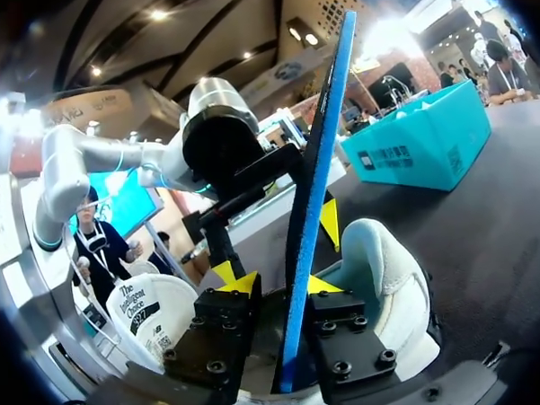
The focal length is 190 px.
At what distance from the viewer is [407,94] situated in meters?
3.970

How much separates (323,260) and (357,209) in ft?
0.550

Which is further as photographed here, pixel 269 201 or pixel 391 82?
pixel 391 82

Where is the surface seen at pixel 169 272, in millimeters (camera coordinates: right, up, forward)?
(-1161, -794, 1841)

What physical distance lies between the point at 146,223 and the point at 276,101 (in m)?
6.210

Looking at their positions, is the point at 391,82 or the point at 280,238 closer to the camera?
the point at 280,238

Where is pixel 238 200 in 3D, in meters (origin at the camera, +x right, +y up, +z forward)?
(-0.033, 0.002, 0.199)

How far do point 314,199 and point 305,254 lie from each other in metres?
0.019

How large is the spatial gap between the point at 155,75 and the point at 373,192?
19.057 feet

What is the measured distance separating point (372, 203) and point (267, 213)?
0.918 m

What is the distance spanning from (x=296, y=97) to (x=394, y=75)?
11.735 ft

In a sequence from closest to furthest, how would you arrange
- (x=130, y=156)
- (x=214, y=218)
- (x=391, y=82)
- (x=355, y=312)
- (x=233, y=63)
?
(x=355, y=312) → (x=214, y=218) → (x=130, y=156) → (x=391, y=82) → (x=233, y=63)

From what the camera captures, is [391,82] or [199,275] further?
[391,82]

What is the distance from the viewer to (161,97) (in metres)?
4.334

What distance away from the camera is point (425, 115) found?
186 mm

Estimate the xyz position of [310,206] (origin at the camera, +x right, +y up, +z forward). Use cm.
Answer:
(1.4, -0.1, 6.3)

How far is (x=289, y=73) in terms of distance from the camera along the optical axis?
5.384 metres

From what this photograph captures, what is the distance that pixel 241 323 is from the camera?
6.8 centimetres

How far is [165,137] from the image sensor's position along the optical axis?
4.864 m

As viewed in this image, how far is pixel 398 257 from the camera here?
78mm

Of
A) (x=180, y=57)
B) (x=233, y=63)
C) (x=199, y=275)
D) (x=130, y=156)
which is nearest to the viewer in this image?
(x=130, y=156)

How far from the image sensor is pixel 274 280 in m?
0.343

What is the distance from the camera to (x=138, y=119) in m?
3.589
